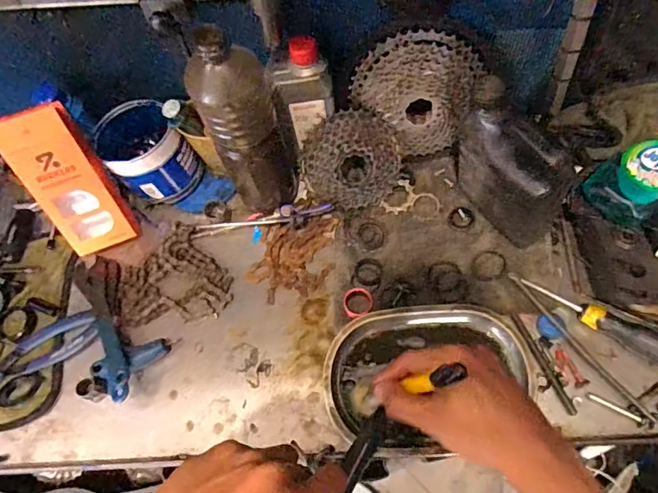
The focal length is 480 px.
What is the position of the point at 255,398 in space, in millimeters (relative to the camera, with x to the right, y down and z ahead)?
(-82, 171, 543)

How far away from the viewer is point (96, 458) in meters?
0.53

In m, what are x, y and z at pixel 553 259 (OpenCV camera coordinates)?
(0.274, 0.016, 0.569)

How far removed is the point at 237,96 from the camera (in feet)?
1.48

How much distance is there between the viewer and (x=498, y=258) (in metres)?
0.57

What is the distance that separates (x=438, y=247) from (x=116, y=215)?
1.328 ft

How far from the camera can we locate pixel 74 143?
55.4 centimetres

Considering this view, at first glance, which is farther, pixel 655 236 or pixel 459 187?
pixel 459 187

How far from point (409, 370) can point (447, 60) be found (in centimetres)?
34.9

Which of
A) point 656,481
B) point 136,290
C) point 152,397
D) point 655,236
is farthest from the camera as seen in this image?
point 656,481

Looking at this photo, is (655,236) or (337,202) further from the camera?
(337,202)

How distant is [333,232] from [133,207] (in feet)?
0.91

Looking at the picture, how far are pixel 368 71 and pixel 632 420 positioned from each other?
1.570 ft

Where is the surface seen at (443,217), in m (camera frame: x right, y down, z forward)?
(0.149, -0.037, 0.612)

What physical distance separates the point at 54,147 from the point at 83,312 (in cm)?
20.0

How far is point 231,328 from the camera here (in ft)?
1.90

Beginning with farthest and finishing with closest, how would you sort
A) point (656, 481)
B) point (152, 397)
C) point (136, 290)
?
point (656, 481) → point (136, 290) → point (152, 397)

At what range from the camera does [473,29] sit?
524 mm

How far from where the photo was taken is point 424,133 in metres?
0.58

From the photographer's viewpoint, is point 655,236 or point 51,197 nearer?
point 655,236

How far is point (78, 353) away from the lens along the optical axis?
0.58 m

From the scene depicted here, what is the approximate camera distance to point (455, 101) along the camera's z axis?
56.2 cm

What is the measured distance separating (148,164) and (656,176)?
573 millimetres
